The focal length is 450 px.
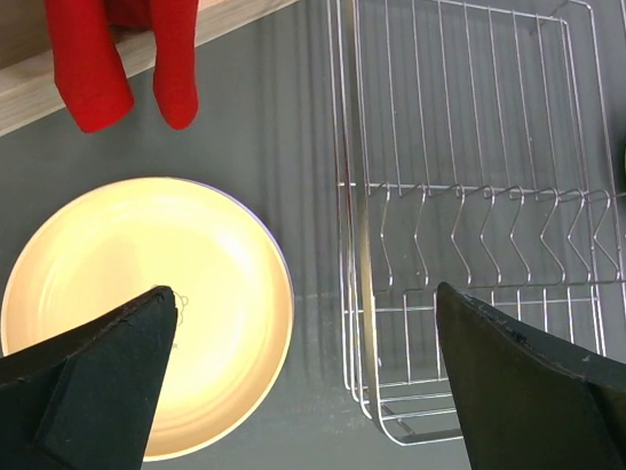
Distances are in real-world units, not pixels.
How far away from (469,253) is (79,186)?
35.7 centimetres

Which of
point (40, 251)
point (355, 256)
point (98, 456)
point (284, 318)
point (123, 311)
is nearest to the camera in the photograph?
point (98, 456)

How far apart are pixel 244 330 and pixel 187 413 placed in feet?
0.241

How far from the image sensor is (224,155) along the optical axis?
38.3 cm

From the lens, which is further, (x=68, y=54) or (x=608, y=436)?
(x=68, y=54)

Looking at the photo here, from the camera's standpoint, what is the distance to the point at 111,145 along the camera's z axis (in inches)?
14.01

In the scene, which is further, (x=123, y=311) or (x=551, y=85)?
(x=551, y=85)

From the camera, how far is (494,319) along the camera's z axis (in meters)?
0.109

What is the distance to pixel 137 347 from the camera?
0.115 meters

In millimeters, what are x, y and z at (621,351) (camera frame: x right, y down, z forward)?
(335, 126, 487)

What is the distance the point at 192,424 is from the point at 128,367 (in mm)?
244

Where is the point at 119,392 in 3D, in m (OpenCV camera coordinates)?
(-0.046, 0.037, 0.104)

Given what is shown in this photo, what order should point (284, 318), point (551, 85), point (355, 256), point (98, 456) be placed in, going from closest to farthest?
point (98, 456) < point (284, 318) < point (355, 256) < point (551, 85)

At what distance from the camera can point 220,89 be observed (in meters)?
0.390

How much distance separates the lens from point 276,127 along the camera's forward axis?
40.1cm

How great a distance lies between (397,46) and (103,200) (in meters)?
0.317

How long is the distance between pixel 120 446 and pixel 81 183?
0.290m

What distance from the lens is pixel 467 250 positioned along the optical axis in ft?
1.459

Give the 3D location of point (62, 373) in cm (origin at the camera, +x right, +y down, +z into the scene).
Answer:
(-4.6, 2.5, 8.1)

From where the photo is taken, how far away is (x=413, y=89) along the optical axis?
1.478ft

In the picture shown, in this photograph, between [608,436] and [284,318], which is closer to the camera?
[608,436]

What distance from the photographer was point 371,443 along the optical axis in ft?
1.277

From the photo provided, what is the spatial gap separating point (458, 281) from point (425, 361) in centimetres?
8.4
